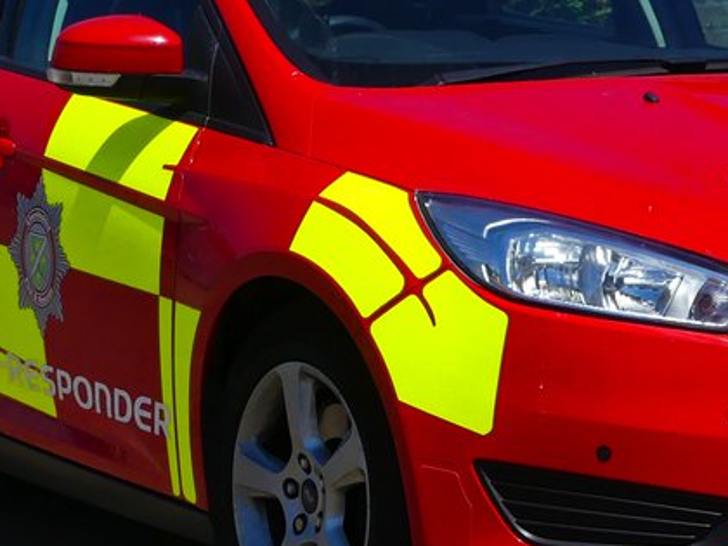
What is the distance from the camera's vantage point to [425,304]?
488cm

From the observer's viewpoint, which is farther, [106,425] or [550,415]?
[106,425]

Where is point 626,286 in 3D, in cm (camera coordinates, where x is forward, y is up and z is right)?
(476, -2, 42)

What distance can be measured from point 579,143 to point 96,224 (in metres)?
1.14

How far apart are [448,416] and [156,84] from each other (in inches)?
47.0

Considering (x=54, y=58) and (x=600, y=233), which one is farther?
(x=54, y=58)

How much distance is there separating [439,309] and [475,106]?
0.54m

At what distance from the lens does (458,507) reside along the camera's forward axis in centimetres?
487

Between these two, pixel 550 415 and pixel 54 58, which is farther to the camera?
pixel 54 58

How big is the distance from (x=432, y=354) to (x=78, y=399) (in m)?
1.27

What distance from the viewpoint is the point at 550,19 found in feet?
19.0

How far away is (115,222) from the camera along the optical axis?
225 inches

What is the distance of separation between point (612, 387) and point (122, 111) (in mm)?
1505

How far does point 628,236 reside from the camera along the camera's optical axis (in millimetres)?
4788

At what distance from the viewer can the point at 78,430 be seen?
19.6ft

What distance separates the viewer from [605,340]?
15.5 ft

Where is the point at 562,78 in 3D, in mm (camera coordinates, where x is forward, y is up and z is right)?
(5469, 353, 361)

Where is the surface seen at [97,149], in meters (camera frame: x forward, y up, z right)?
(5.83, 0.24, -0.51)

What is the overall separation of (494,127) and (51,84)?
1307 mm

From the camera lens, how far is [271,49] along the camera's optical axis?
5513 mm

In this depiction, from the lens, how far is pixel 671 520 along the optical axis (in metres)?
4.78
